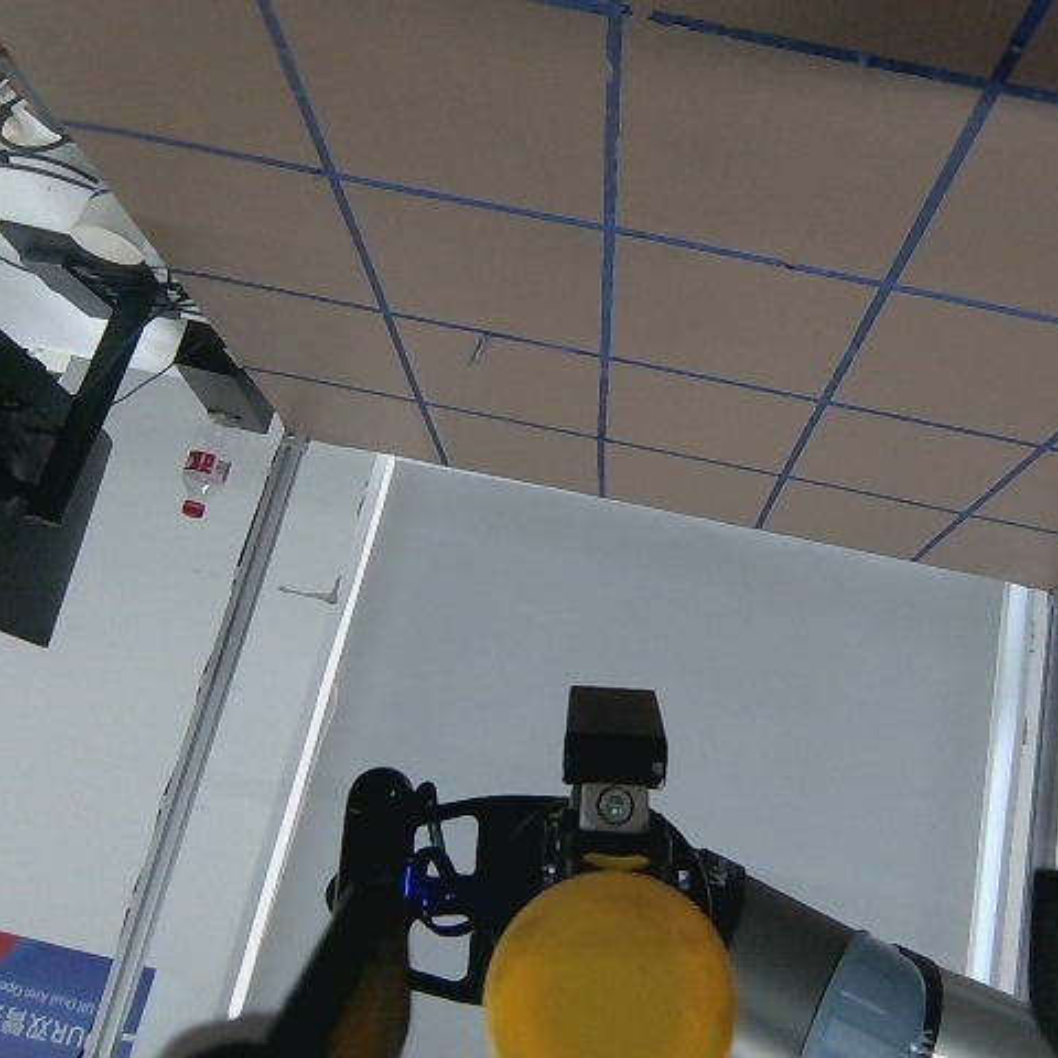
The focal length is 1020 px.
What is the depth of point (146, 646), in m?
2.237
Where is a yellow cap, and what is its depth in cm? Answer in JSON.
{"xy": [635, 970], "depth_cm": 26.1}
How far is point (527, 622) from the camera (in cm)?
225.2
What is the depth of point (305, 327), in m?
1.160
